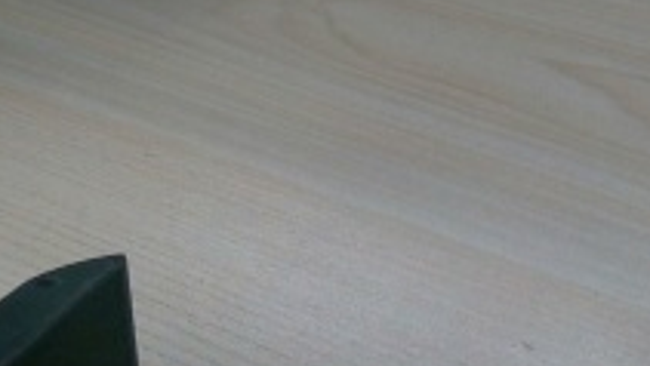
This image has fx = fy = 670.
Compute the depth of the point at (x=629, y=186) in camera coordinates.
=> 18.5 cm
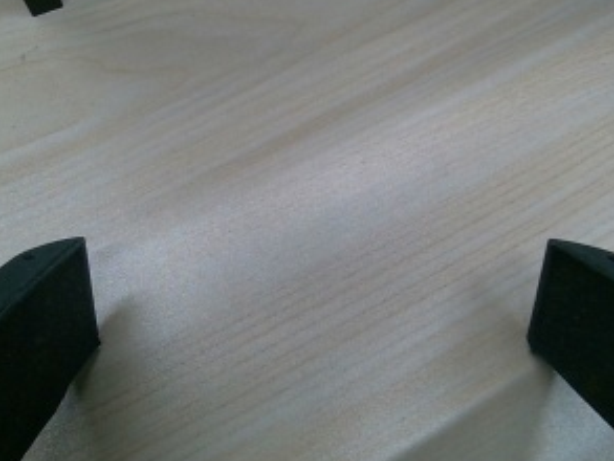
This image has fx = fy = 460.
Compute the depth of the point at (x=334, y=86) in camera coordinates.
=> 15.8 cm
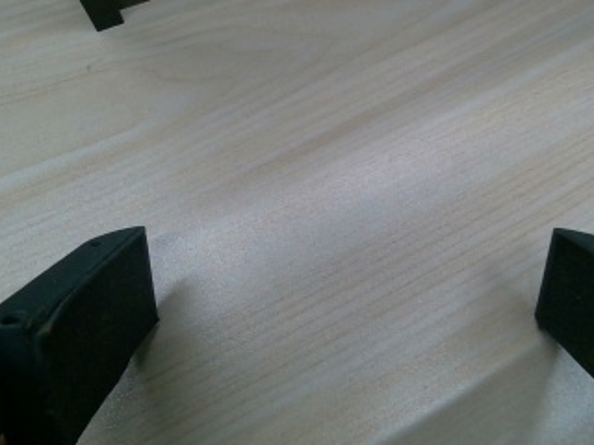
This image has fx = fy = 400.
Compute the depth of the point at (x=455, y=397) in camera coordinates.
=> 10.6 cm
